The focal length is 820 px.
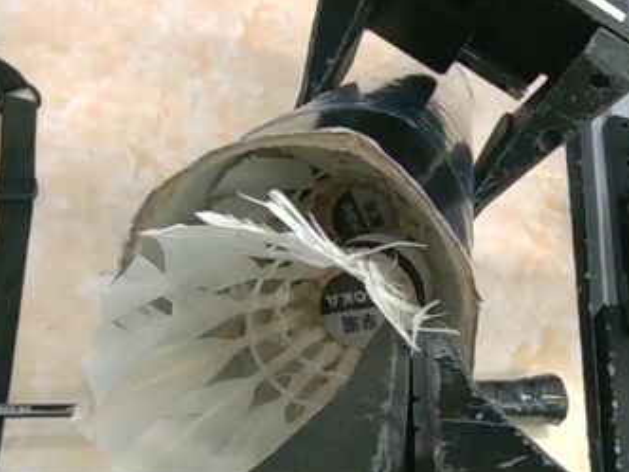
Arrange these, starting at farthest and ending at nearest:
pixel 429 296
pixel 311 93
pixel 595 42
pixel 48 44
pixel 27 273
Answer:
pixel 48 44
pixel 27 273
pixel 311 93
pixel 595 42
pixel 429 296

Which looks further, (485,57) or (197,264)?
(485,57)

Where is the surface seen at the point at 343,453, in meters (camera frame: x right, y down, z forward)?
(0.003, 0.023, 0.087)

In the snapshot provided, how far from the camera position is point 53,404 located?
436 mm

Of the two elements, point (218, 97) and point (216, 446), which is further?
point (218, 97)

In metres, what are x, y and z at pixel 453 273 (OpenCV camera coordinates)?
(0.026, 0.007, 0.147)

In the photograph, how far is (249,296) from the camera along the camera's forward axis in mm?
162

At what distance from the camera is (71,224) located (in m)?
0.504

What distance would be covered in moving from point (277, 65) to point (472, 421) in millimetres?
535

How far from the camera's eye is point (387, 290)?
0.478ft

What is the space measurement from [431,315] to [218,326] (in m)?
0.043

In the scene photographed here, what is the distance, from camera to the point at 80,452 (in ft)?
1.425

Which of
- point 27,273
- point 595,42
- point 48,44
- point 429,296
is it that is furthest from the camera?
point 48,44

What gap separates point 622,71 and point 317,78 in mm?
112

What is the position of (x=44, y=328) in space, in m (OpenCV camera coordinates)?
(-0.145, 0.051, 0.466)

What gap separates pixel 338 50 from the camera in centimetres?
30.4

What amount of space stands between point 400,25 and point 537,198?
300 millimetres

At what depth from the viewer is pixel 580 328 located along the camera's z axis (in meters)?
0.537

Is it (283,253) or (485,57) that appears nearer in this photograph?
(283,253)

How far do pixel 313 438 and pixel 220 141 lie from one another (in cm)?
48.0

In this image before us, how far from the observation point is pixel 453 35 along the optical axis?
31.6cm

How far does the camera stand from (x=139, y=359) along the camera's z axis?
0.162m

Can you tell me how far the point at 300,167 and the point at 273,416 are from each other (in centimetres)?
4.9
